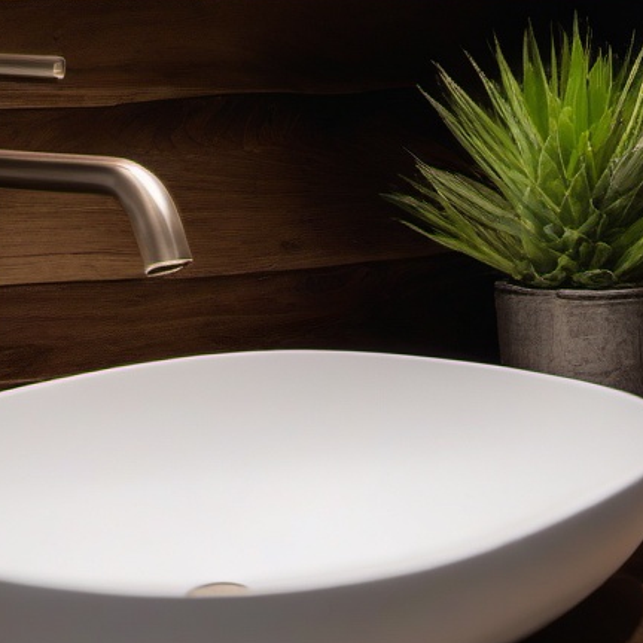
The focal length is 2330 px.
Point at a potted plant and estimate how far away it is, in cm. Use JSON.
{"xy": [567, 206], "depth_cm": 123.8}
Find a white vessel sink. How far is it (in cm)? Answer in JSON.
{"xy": [240, 527], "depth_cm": 108.6}
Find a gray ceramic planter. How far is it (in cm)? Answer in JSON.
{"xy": [591, 335], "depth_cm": 123.1}
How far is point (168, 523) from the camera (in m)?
1.08
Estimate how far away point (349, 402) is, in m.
1.14
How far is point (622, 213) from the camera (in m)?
1.25
